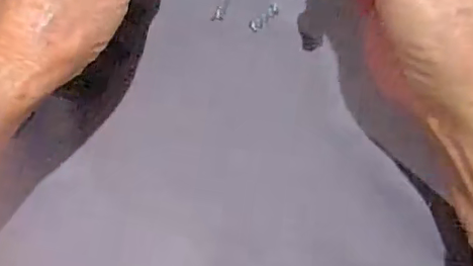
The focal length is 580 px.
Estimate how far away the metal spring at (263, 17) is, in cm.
33.2
